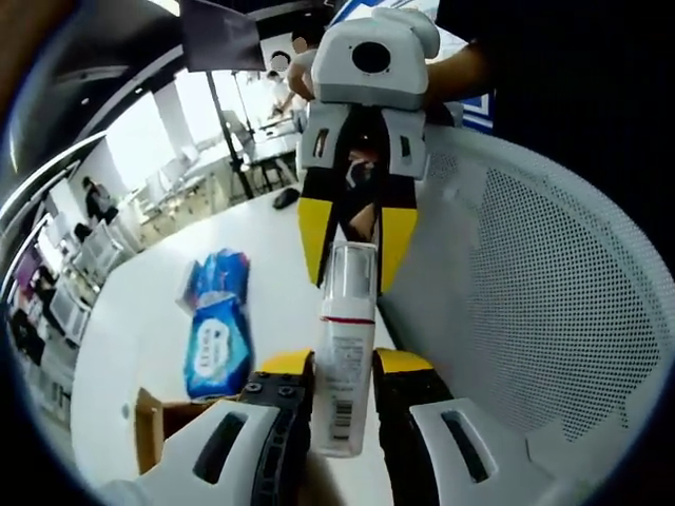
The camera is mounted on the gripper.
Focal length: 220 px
Along the viewing direction, how far away is the bottle at (343,358)?
A. 10 centimeters B. 7 centimeters
A.
What depth does the camera see the white table at (158,316) at?
A. 39 centimeters B. 66 centimeters C. 110 centimeters
A.
depth from camera for the spot at (172,160)
A. 72 centimeters B. 282 centimeters C. 143 centimeters D. 557 centimeters
B.
What is the depth separation between the spot at (531,228) and the spot at (230,146), the farther of the two?
A. 38 centimeters B. 67 centimeters
B.
Distance of the spot at (178,123) from the lens?
A. 313 centimeters B. 606 centimeters
A.
Check which of the spot at (525,344) and the spot at (193,400) is farther from the camera.
A. the spot at (525,344) B. the spot at (193,400)
B.
